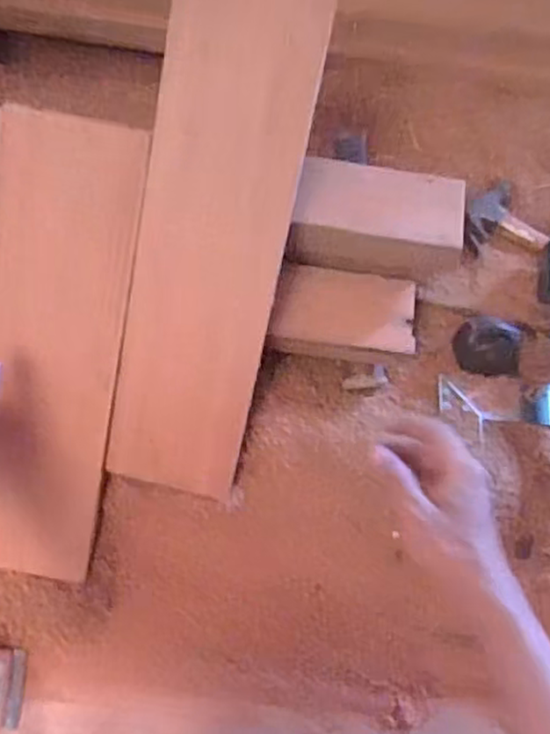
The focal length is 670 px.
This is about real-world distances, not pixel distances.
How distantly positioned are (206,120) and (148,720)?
21.68 inches

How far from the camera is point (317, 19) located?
19.26 inches

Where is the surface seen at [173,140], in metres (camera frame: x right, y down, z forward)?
(-0.074, -0.164, 0.510)

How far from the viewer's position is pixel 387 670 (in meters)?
0.644

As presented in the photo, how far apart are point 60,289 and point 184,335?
106 millimetres

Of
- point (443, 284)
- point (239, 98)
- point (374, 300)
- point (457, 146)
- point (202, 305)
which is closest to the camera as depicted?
point (239, 98)

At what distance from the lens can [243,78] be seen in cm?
48.9

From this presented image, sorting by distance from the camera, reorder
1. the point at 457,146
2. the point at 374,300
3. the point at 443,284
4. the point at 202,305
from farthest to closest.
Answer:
the point at 457,146, the point at 443,284, the point at 374,300, the point at 202,305

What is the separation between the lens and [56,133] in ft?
1.687

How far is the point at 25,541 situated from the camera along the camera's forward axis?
2.005 ft

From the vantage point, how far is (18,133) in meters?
0.513

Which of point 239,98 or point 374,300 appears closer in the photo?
point 239,98

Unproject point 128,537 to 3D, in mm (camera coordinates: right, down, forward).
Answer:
(-139, 162, 625)

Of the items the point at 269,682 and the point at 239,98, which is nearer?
the point at 239,98

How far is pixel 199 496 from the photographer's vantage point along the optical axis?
58.8 cm

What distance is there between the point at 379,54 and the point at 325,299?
0.351 metres

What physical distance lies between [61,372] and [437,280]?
0.365 m

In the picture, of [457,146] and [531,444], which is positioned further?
[457,146]

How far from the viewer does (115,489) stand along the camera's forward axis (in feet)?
1.985

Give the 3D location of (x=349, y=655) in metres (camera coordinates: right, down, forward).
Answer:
(0.074, 0.288, 0.647)

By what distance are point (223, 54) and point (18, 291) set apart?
0.236 meters

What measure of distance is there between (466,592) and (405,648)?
0.248 m

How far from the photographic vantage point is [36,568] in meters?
0.616
